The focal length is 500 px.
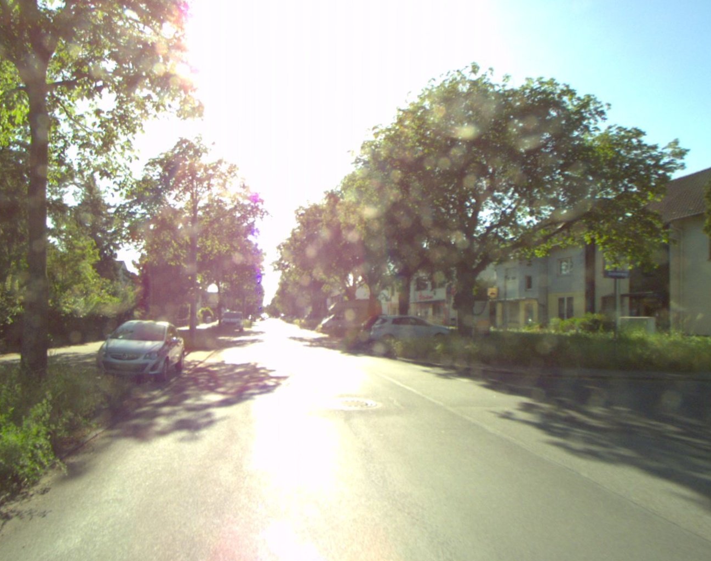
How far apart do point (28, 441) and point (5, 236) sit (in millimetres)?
16458

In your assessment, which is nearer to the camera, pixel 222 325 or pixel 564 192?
pixel 564 192

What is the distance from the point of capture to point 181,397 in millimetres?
9941

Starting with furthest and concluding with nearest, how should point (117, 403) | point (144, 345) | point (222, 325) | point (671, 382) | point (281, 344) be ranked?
1. point (222, 325)
2. point (281, 344)
3. point (671, 382)
4. point (144, 345)
5. point (117, 403)

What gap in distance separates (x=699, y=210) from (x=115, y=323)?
105 ft

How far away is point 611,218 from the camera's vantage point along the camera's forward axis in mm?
19676

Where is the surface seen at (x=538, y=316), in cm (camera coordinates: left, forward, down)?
(-1356, 4242, 299)

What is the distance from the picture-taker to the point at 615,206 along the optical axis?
62.7ft

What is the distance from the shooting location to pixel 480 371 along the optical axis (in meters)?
15.1

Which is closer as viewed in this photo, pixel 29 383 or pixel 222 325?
pixel 29 383

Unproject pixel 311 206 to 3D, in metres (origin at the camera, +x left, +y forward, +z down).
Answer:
(4.38, 44.13, -6.37)

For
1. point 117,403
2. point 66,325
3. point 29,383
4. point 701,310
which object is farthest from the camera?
point 701,310

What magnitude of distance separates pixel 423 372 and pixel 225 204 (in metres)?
15.0

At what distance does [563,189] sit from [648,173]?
384 cm

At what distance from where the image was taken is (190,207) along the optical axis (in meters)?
25.0

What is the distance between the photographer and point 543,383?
13.0m

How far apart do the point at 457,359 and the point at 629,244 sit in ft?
25.8

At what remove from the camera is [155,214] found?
21709mm

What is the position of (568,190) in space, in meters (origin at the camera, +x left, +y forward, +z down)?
(-6.09, 16.81, -2.64)

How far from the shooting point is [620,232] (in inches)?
764

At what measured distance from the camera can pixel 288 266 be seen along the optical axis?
143 ft

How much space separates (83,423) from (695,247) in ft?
106

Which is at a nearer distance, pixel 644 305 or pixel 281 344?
pixel 281 344
